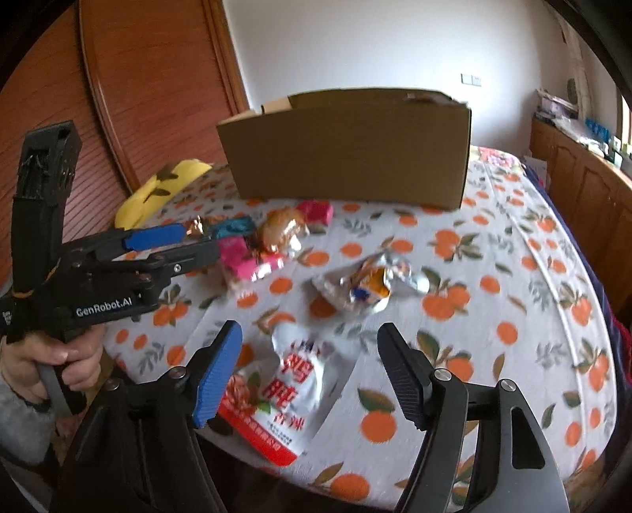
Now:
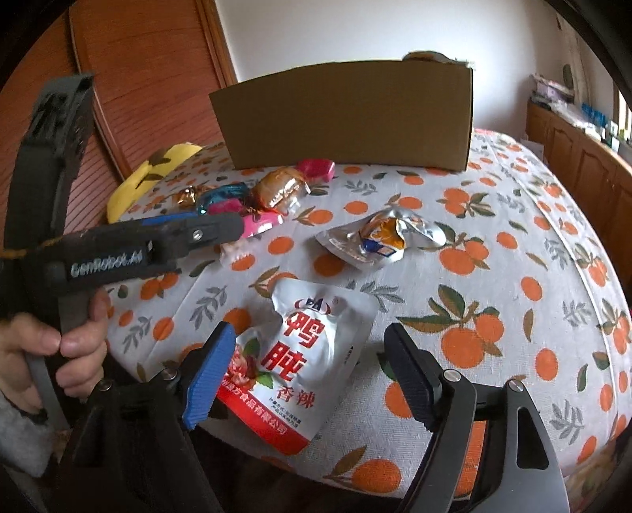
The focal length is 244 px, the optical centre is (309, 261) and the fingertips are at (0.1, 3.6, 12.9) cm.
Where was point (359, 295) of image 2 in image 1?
[345, 341]
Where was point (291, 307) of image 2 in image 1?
[288, 348]
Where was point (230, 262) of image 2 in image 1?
[236, 298]
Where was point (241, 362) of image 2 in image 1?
[245, 391]
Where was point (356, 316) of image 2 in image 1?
[341, 361]
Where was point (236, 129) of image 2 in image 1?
[242, 162]
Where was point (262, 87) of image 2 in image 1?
[267, 123]
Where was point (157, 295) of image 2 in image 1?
[169, 323]
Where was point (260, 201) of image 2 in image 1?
[264, 244]
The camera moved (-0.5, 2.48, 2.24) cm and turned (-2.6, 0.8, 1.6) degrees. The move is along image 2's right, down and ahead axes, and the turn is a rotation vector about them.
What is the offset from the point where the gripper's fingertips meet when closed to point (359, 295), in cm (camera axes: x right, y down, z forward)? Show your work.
Match in image 1: (345, 341)
Lens distortion: too large to triangulate
Depth by eye ≈ 12.7 cm
Right of the camera = (x − centre x) × depth ÷ focal length = (359 − 309) × 12.7 ÷ 244 = 2.6 cm
Down from the camera = (y − centre y) × depth ÷ focal length = (295 − 261) × 12.7 ÷ 244 = 1.8 cm
From the fingertips = (right, down, depth) − fingertips = (2.6, 1.8, 12.7) − (0.1, 3.6, 12.9) = (2.5, -1.8, -0.2) cm
Is that point where the fingertips would close? no
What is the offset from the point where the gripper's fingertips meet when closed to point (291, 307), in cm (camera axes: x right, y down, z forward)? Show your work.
Match in image 1: (288, 348)
Lens distortion: too large to triangulate
Depth by eye ≈ 12.7 cm
Right of the camera = (x − centre x) × depth ÷ focal length = (291 − 309) × 12.7 ÷ 244 = -0.9 cm
Down from the camera = (y − centre y) × depth ÷ focal length = (307 − 261) × 12.7 ÷ 244 = 2.4 cm
From the fingertips = (right, down, depth) − fingertips = (-0.9, 2.4, 12.7) − (0.1, 3.6, 12.9) = (-1.0, -1.2, -0.2) cm
Is that point where the fingertips would close? maybe
